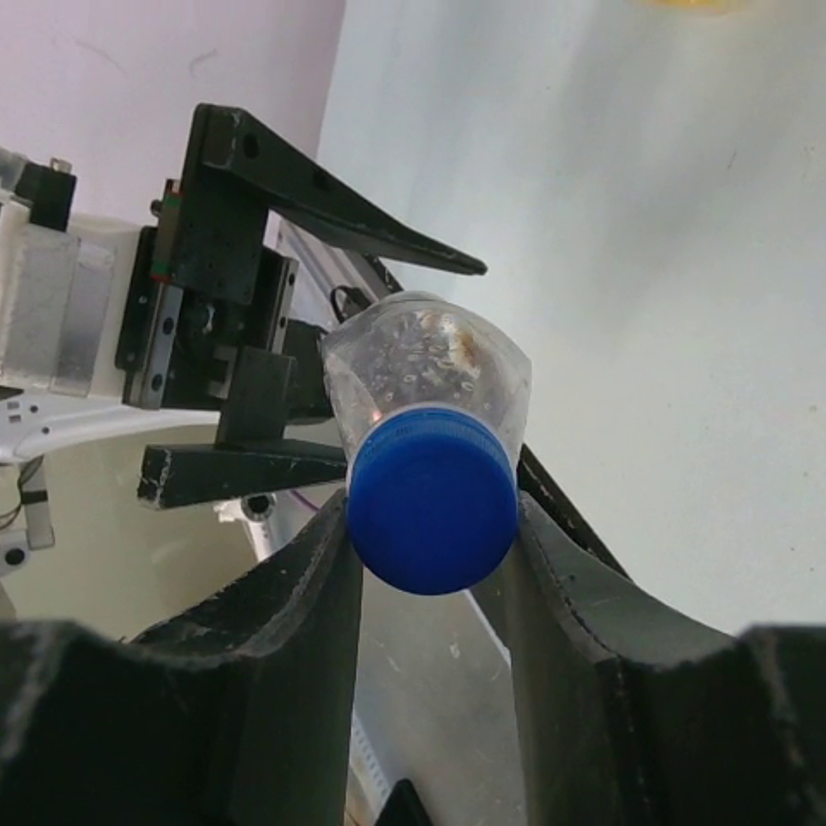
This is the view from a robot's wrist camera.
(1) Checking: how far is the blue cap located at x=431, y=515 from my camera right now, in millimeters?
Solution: 116
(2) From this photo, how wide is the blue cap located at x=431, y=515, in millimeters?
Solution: 29
